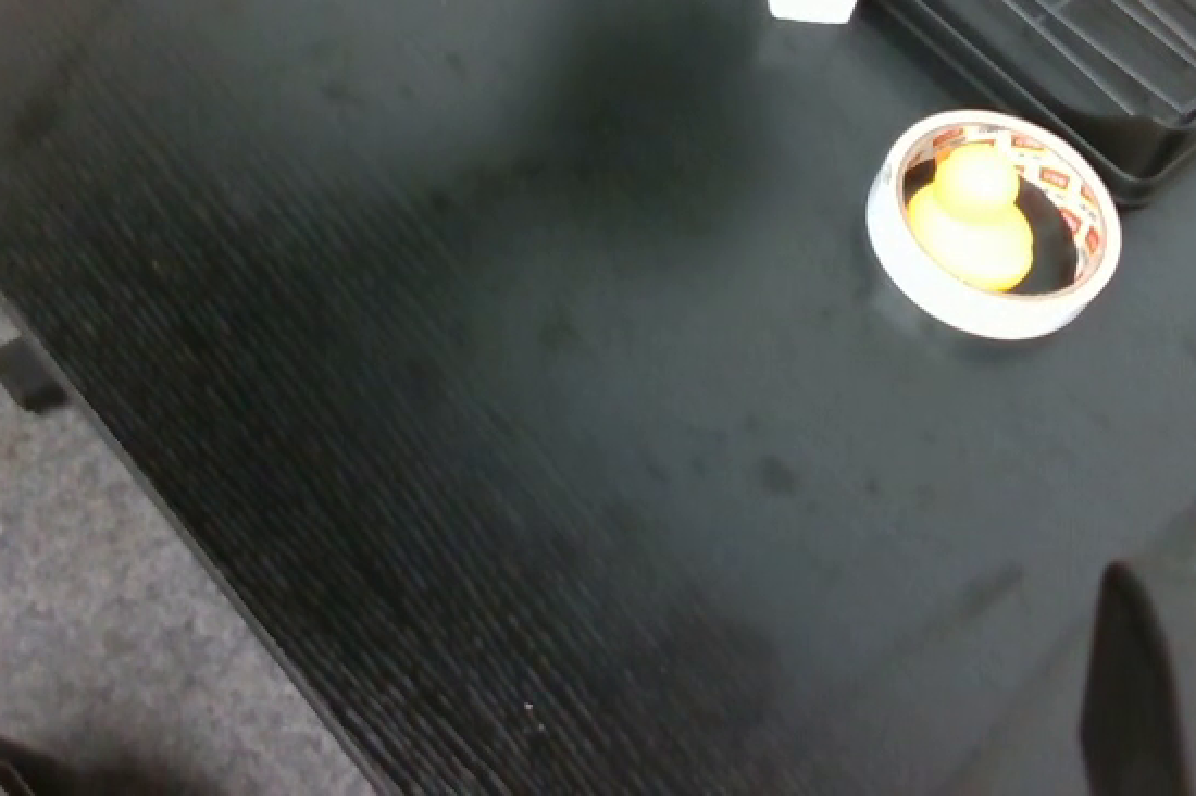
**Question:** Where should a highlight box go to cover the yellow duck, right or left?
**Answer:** Right.

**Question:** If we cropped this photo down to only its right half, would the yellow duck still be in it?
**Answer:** Yes.

